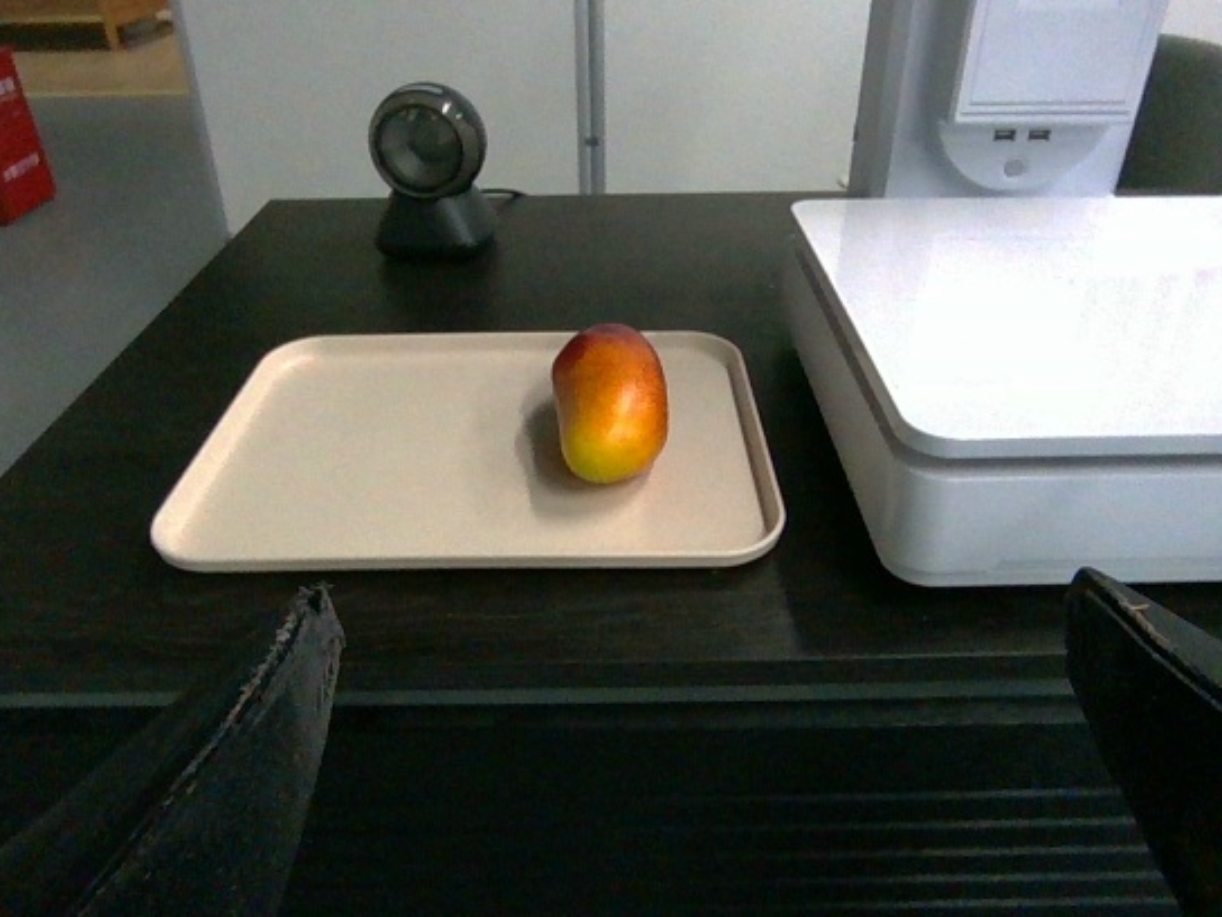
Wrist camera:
### Towing the dark red mango at (612, 401) and the round black barcode scanner at (434, 171) away from the lens together, is the round black barcode scanner at (434, 171) the trailing one?
no

### If the camera's view of one object were obstructed by the other after lining them up, which would be doing the obstructing, the round black barcode scanner at (434, 171) or the dark red mango at (612, 401)?
the dark red mango

